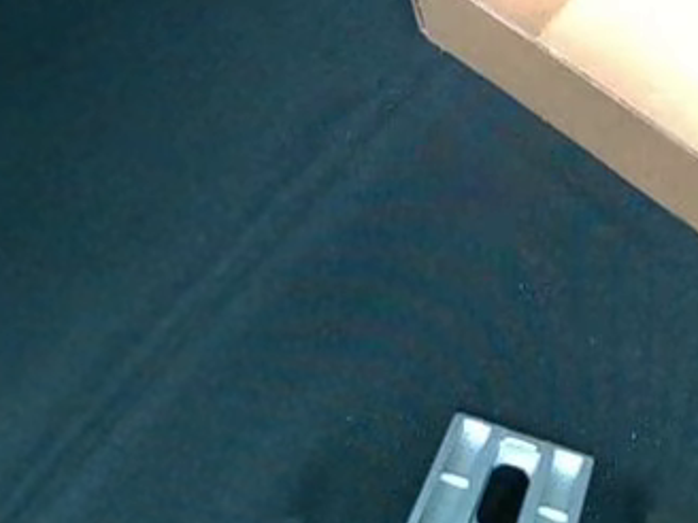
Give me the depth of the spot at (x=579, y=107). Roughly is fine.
0.20 metres
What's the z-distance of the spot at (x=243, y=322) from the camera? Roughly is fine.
0.22 metres
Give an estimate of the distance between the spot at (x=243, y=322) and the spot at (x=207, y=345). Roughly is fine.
0.01 metres
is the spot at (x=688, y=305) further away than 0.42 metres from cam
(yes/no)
No
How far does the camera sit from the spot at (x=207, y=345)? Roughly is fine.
0.22 metres
